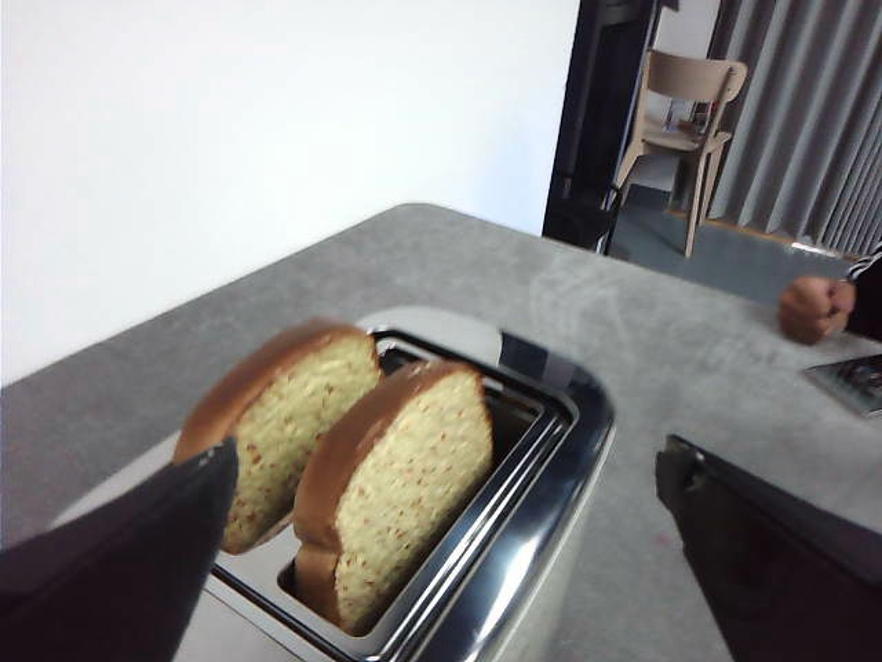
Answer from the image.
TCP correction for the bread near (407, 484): left: 16 millimeters; down: 63 millimeters
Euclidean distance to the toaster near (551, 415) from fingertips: 170 millimeters
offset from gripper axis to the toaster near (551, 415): right: 48 millimeters; down: 69 millimeters
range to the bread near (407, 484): 232 millimeters
